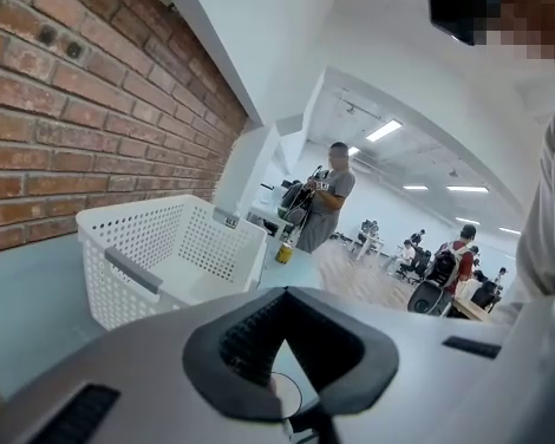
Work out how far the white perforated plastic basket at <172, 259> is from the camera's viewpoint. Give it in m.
about 0.501 meters
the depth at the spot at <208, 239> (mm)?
about 518 millimeters
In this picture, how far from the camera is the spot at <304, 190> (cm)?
about 172.1 centimeters
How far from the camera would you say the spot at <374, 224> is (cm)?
about 503.8 centimeters
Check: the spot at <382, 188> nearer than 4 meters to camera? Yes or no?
no
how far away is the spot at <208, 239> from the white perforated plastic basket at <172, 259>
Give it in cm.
about 12.9 centimeters
